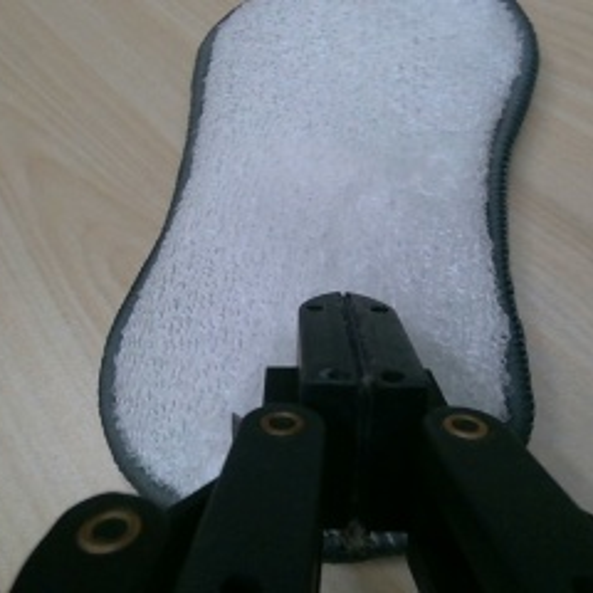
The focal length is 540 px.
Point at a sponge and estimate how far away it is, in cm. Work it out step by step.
Location: (359, 105)
Edges: (155, 250), (506, 253)
Apparent span = √((506 - 155)² + (253 - 250)²) = 351 px
Actual span ≈ 9.3 cm
Depth = focal length × actual span / apparent span = 540 × 9.3 / 351 = 14.3 cm
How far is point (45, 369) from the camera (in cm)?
14.7
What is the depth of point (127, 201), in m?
0.165
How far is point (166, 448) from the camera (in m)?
0.113
